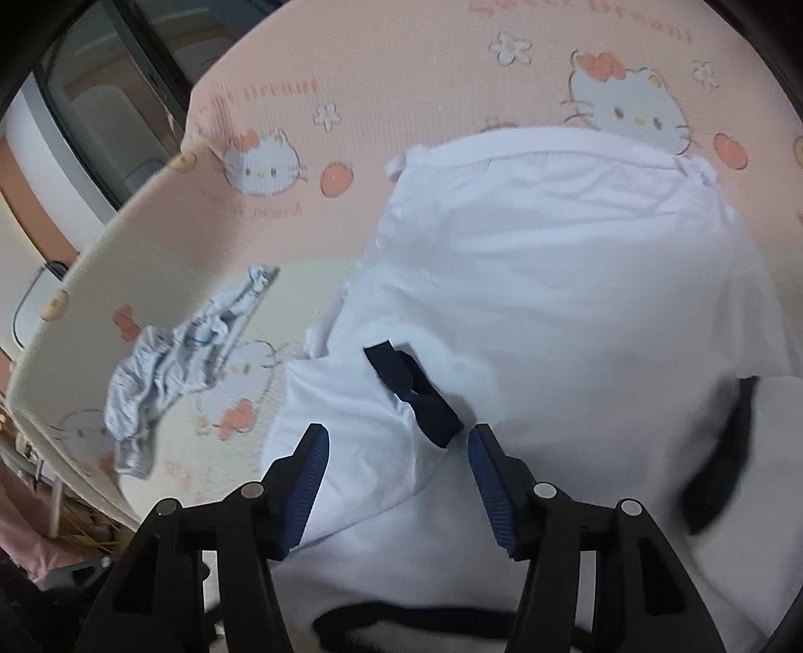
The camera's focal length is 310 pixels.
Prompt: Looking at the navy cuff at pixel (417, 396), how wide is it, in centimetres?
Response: ~2.0 cm

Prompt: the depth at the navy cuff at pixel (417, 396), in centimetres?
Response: ~16.8 cm

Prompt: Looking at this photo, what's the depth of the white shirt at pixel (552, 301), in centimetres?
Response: ~18.2 cm

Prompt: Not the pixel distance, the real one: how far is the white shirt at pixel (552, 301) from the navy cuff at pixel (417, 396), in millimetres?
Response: ~107 mm

